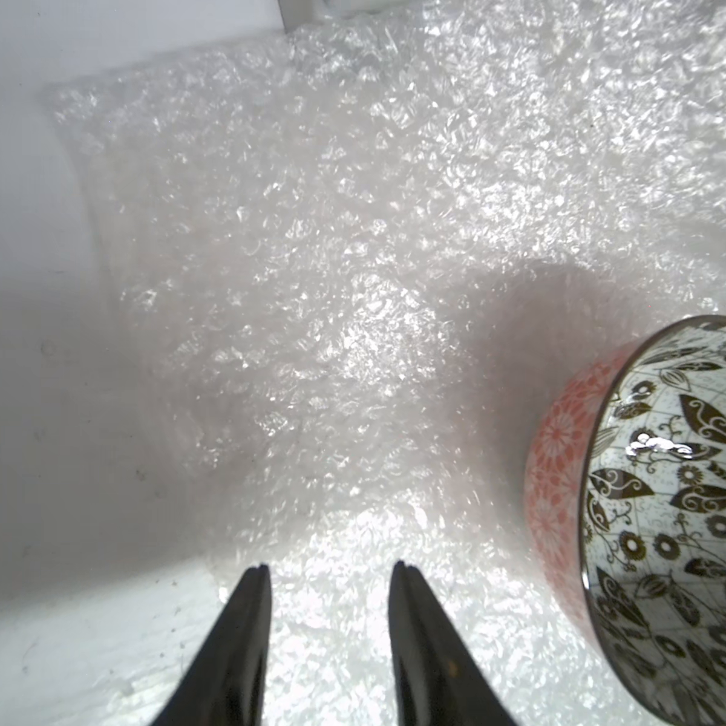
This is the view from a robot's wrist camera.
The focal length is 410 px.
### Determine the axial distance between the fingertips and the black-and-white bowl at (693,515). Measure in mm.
61 mm in the pointing direction.

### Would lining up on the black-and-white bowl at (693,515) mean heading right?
Yes

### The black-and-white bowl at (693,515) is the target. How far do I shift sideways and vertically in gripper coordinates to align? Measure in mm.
Shift 152 mm to the right and 44 mm down.

